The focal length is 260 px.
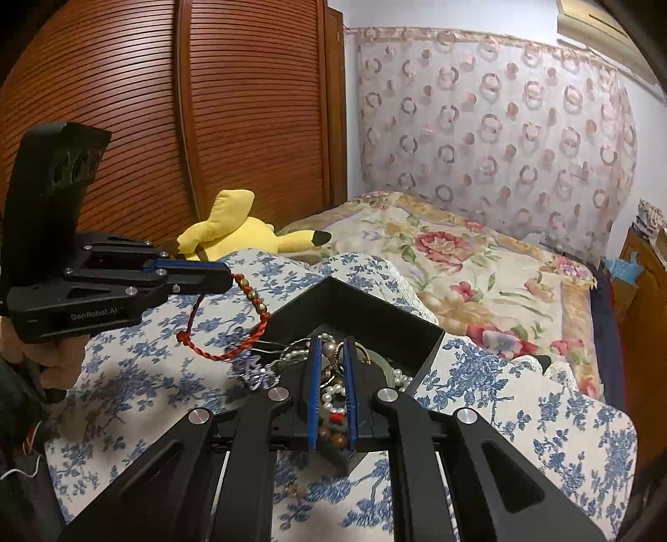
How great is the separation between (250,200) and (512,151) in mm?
1763

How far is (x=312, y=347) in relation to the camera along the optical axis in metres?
0.112

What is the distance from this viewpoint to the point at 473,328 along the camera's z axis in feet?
1.932

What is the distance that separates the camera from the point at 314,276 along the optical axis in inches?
14.15

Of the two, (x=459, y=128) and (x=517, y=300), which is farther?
(x=459, y=128)

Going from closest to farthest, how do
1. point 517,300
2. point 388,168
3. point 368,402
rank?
point 368,402 → point 517,300 → point 388,168

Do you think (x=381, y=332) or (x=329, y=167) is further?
(x=329, y=167)

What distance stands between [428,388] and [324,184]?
1.266 m

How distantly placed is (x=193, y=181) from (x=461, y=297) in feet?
3.121

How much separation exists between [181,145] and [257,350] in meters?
0.830

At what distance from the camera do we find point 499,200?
1.551 m

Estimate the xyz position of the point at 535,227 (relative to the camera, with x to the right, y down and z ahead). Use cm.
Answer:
(151.7, -40.2, 143.7)

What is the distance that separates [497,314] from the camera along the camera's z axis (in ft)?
2.140

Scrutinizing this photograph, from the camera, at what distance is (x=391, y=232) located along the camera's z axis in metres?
1.086

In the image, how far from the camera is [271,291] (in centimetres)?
33.9

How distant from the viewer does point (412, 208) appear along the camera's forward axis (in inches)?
49.41

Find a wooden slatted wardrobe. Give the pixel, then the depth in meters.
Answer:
(166, 125), 0.596 meters

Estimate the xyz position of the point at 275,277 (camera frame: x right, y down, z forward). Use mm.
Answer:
(-82, -6, 368)
